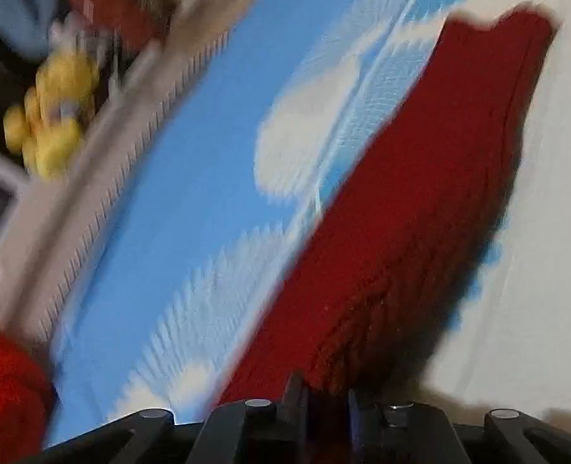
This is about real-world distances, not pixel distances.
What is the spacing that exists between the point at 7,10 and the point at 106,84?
0.730m

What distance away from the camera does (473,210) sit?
0.493 ft

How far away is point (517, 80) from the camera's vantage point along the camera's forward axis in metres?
0.171

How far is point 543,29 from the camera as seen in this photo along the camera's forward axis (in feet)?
0.611

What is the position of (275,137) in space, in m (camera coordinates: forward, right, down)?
(0.424, -0.010, -0.084)

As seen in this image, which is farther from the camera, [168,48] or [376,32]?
[168,48]

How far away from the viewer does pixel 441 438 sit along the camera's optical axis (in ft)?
0.255

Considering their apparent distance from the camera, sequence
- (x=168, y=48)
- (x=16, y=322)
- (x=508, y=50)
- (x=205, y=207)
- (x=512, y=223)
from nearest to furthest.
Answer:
1. (x=512, y=223)
2. (x=508, y=50)
3. (x=205, y=207)
4. (x=16, y=322)
5. (x=168, y=48)

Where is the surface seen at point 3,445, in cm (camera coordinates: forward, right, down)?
(60.1, -45.1, 31.8)

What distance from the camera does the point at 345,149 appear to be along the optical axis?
0.301 m

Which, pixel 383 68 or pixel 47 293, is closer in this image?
pixel 383 68

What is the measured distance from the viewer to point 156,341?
41.3 centimetres

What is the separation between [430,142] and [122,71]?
1286mm

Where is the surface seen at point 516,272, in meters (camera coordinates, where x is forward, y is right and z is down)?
(0.150, 0.079, 0.013)

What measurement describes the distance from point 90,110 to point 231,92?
75.8 cm

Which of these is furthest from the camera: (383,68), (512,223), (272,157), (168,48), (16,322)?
(168,48)

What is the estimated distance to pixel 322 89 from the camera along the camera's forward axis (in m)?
0.397

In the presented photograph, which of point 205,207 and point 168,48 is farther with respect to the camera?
point 168,48

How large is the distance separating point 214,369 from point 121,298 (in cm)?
34.8

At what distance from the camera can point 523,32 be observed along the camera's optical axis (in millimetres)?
193

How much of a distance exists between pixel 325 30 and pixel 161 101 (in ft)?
2.868

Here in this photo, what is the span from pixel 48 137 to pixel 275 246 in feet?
3.637

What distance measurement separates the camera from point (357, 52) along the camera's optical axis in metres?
0.377
